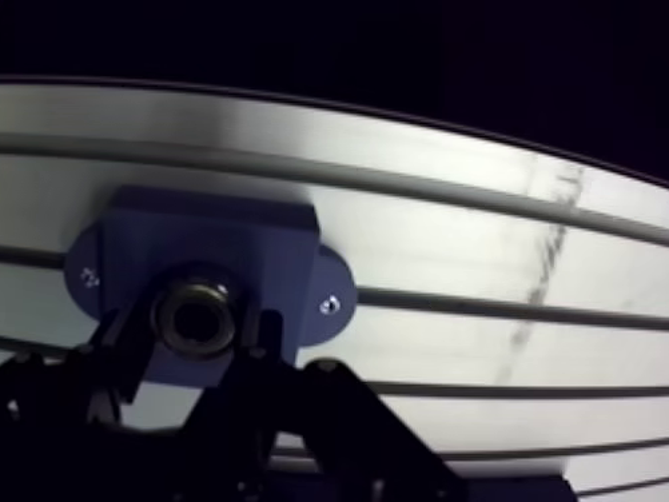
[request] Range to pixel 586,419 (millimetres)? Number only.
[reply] 276
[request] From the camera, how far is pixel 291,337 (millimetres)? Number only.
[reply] 190
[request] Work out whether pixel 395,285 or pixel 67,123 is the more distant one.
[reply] pixel 395,285
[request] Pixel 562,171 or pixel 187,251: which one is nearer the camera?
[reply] pixel 187,251
